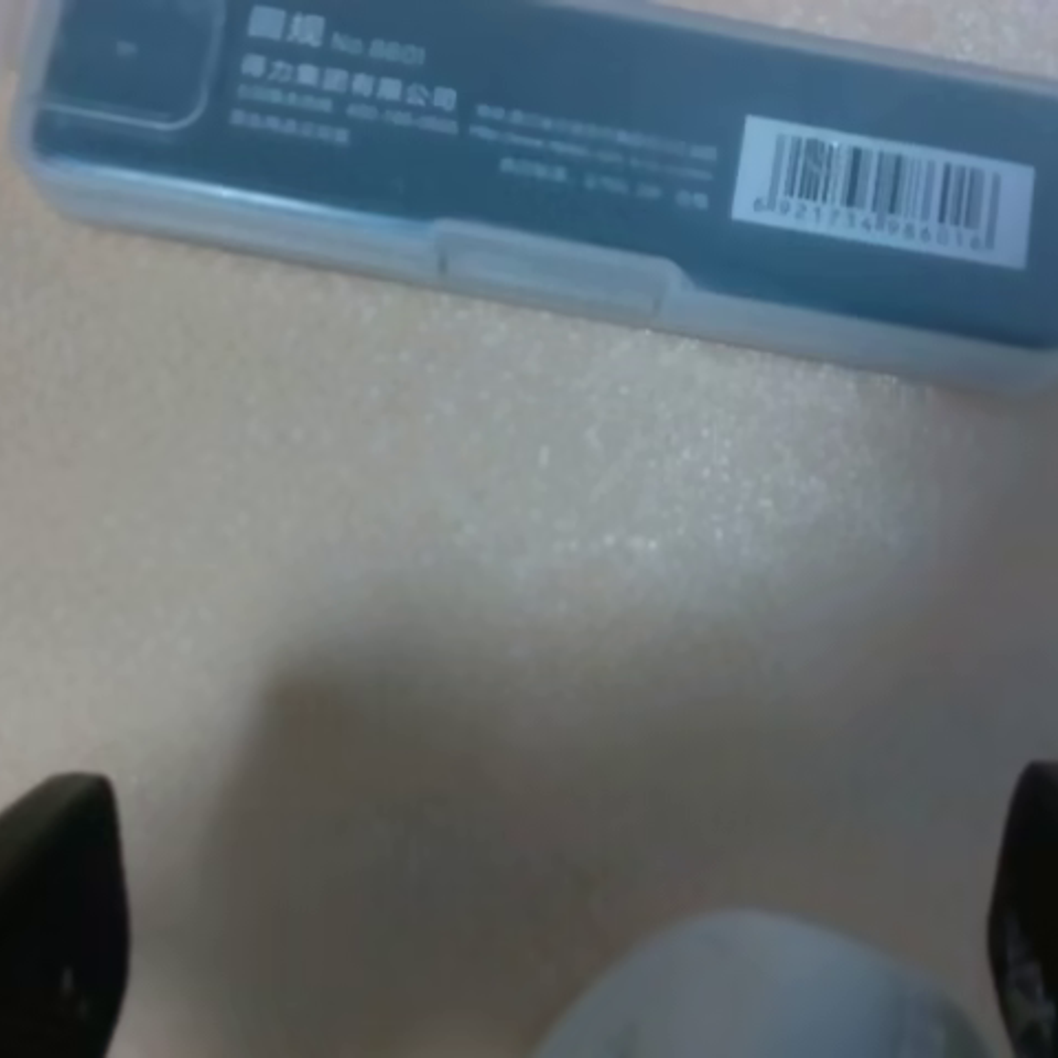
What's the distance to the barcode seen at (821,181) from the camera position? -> Somewhere near 0.141 m.
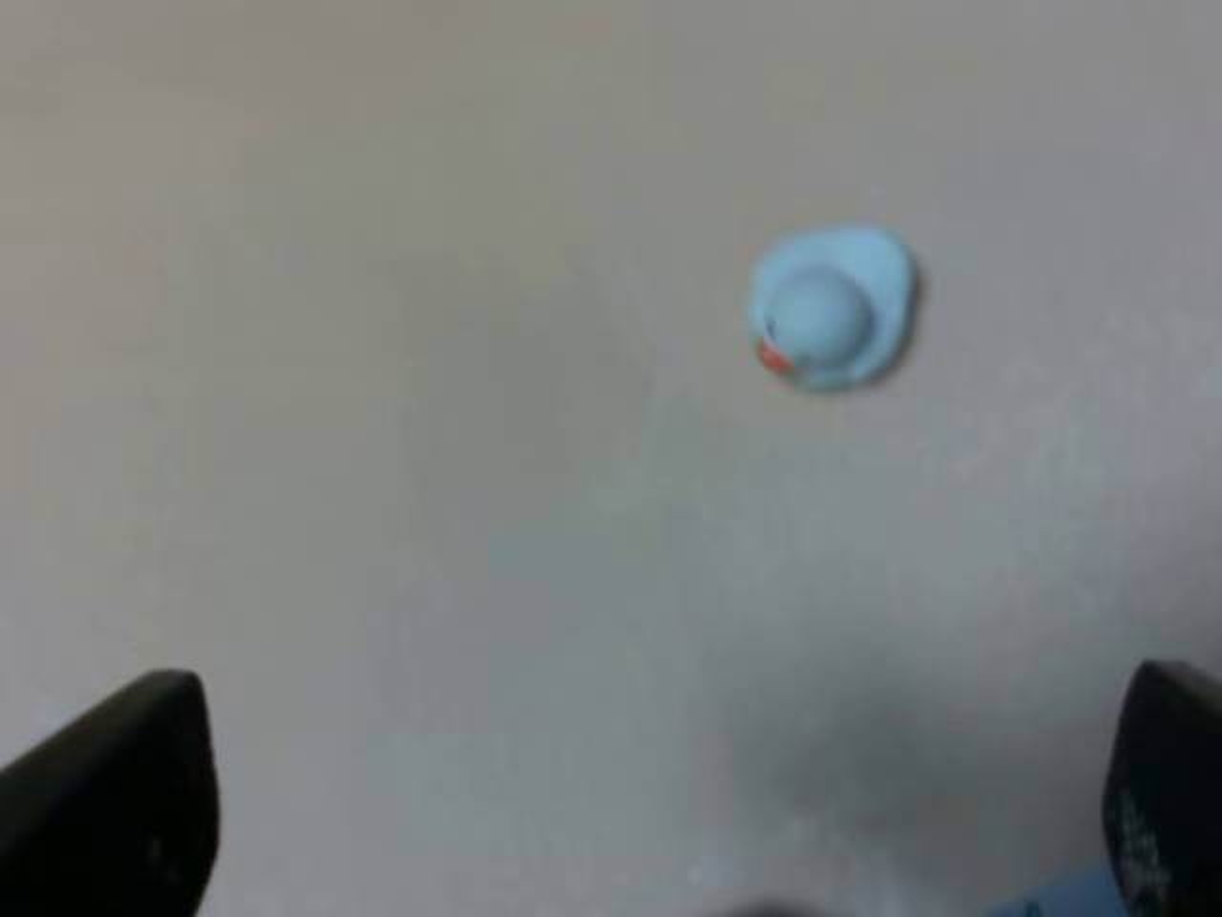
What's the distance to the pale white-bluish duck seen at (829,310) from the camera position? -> Somewhere near 0.304 m.
